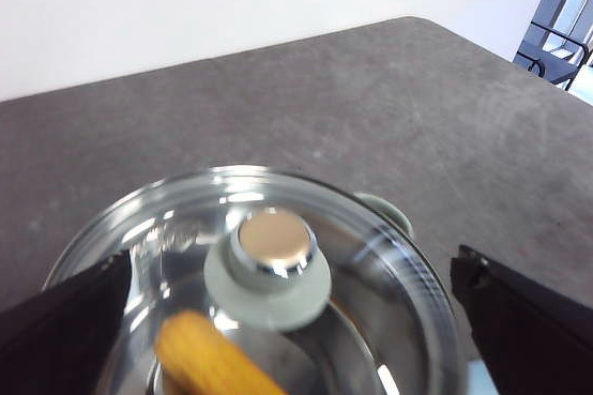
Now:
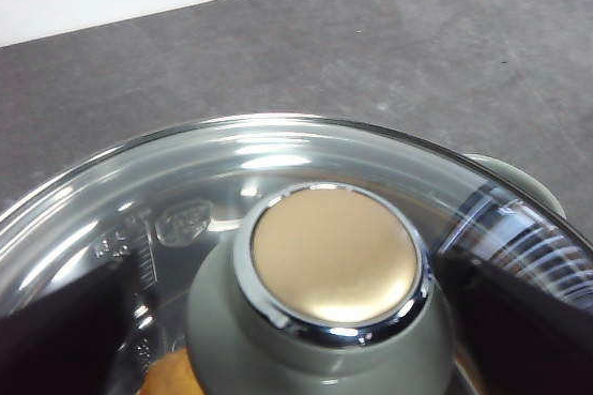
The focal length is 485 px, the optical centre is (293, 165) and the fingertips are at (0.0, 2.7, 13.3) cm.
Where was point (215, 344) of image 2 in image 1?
[221, 285]
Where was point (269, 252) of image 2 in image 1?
[247, 239]
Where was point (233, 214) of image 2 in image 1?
[216, 230]
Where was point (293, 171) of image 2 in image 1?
[257, 203]
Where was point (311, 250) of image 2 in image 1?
[265, 238]
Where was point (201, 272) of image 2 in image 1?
[209, 254]
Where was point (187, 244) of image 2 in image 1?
[182, 251]
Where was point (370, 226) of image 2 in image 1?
[292, 229]
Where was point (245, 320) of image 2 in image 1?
[235, 271]
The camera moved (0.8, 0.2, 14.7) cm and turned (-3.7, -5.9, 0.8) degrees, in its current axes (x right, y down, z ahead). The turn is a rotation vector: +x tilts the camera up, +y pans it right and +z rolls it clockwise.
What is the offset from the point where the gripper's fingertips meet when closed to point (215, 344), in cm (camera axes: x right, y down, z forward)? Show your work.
Same point in image 1: (221, 285)
Lens distortion: small
Corrected for the turn = (221, 285) rotated by (3.7, 5.9, -0.8) degrees = (274, 252)
Parallax in y = 252 - 344 = -92 px
Pixels from centre = 252 - 165 = 87 px
Depth = (focal length · move down - pixels from centre · move ahead) / parallax = (485 · 0.2 - 87 · 14.7) / (-92) = (97 - 1278.9) / (-92) = -1181.9 / (-92) = 12.8 cm
Right of the camera = (x - centre x) · depth / focal length = (215 - 293) · 12.8 / 485 = -2.1 cm
Down from the camera = (y - centre y) · depth / focal length = (344 - 165) · 12.8 / 485 = 4.7 cm
From the fingertips = (right, down, depth) - fingertips = (-2.1, 4.7, 12.8) - (0.0, 2.7, 13.3) = (-2.1, 2.0, -0.5) cm
Between the fingers? maybe
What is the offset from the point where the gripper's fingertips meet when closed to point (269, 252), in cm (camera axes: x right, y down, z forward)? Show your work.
Same point in image 1: (247, 239)
Lens distortion: small
Corrected for the turn = (247, 239) rotated by (3.7, 5.9, -0.8) degrees = (298, 207)
Parallax in y = 207 - 252 = -45 px
Pixels from centre = 207 - 165 = 42 px
Depth = (focal length · move down - pixels from centre · move ahead) / parallax = (485 · 0.2 - 42 · 14.7) / (-45) = (97 - 617.4) / (-45) = -520.4 / (-45) = 11.6 cm
Right of the camera = (x - centre x) · depth / focal length = (269 - 293) · 11.6 / 485 = -0.6 cm
Down from the camera = (y - centre y) · depth / focal length = (252 - 165) · 11.6 / 485 = 2.1 cm
From the fingertips = (right, down, depth) - fingertips = (-0.6, 2.1, 11.6) - (0.0, 2.7, 13.3) = (-0.6, -0.6, -1.7) cm
Between the fingers? maybe
